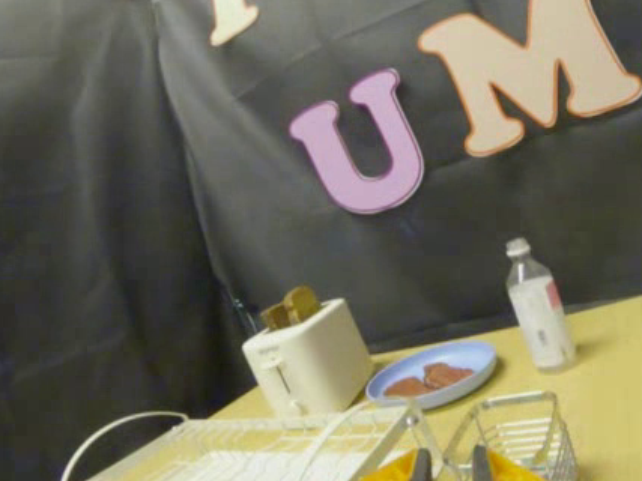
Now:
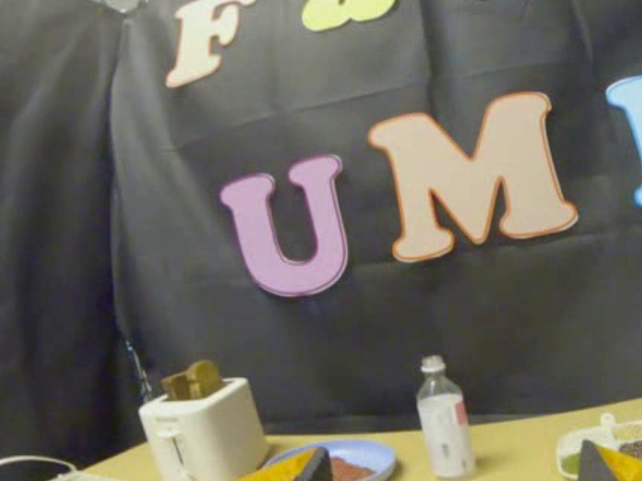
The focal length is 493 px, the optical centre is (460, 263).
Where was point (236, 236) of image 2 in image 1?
[312, 165]
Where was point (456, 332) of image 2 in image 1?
[544, 223]
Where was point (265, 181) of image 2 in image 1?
[328, 107]
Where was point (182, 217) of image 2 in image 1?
[257, 159]
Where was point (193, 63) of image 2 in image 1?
[232, 19]
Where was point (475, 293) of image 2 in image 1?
[556, 180]
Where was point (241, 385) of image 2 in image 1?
[338, 305]
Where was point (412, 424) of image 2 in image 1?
[510, 318]
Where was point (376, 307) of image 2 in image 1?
[461, 210]
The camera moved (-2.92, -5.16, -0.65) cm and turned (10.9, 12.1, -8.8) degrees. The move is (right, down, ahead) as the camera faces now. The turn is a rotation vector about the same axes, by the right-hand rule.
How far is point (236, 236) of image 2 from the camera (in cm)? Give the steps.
In image 1: (312, 165)
Lens distortion: too large to triangulate
Estimated depth ≈ 104.0 cm
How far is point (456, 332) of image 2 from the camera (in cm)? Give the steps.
In image 1: (544, 223)
Lens distortion: too large to triangulate
Estimated depth ≈ 95.7 cm
